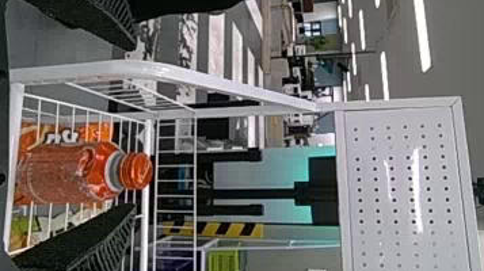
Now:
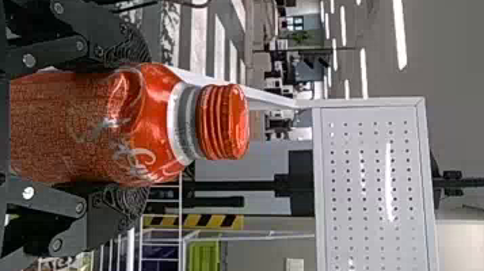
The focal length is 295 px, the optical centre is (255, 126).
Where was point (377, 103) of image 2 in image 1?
[407, 105]
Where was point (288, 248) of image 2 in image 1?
[309, 258]
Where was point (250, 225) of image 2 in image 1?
[270, 234]
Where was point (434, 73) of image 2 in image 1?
[461, 75]
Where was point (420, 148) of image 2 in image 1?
[458, 153]
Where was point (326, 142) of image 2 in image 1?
[350, 148]
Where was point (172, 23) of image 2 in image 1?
[190, 32]
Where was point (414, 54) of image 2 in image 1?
[438, 56]
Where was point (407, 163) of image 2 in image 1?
[443, 170]
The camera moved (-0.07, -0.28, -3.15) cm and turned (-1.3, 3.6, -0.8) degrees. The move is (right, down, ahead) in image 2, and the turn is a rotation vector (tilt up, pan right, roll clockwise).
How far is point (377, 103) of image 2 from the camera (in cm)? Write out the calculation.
Same point in image 1: (407, 105)
Lens distortion: small
Corrected for the turn = (407, 105) rotated by (1.3, -3.6, 0.8) degrees = (385, 101)
Shift in x = 385 - 377 = 8 px, too small to triangulate
Depth by eye ~ 50.9 cm
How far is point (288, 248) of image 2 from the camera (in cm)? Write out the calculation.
Same point in image 1: (309, 258)
Lens distortion: small
Corrected for the turn = (309, 258) rotated by (1.3, -3.6, 0.8) degrees = (288, 249)
Shift in y = 249 - 248 = 1 px, too small to triangulate
Depth by eye ~ 206.6 cm
